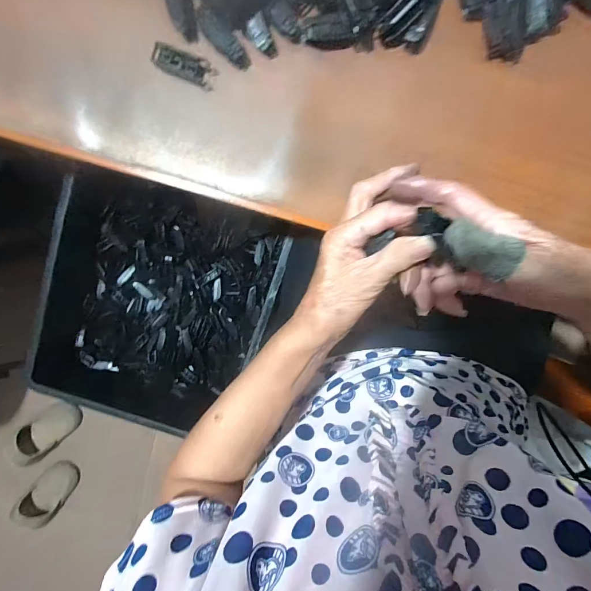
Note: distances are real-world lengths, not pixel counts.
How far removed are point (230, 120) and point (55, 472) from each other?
46.57 inches

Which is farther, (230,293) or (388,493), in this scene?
(230,293)

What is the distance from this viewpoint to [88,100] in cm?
32.6

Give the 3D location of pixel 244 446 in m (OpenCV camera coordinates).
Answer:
(-0.048, 0.143, 0.305)

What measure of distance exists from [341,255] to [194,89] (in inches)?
8.53

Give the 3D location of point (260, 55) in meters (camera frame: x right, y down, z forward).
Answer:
(-0.031, -0.214, 0.312)

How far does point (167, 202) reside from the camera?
683 mm

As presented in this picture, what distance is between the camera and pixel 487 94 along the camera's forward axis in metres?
0.315

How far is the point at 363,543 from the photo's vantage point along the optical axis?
0.681 feet

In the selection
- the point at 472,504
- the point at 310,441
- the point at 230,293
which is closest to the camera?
the point at 472,504

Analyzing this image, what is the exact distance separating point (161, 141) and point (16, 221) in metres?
0.741

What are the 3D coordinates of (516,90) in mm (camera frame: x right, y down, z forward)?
(205, -189, 313)

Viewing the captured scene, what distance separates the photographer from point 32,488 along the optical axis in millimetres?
1011

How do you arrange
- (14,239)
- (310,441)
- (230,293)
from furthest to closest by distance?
(14,239) → (230,293) → (310,441)

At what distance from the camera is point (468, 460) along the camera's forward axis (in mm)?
269

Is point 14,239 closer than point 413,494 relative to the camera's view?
No

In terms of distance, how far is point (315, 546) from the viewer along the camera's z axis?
214mm

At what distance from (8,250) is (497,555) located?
1070mm

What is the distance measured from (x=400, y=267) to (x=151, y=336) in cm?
67.3

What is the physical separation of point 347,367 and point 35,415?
1070 mm

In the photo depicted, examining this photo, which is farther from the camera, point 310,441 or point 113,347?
point 113,347

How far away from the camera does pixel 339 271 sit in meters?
0.242

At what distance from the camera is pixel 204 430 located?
1.005ft
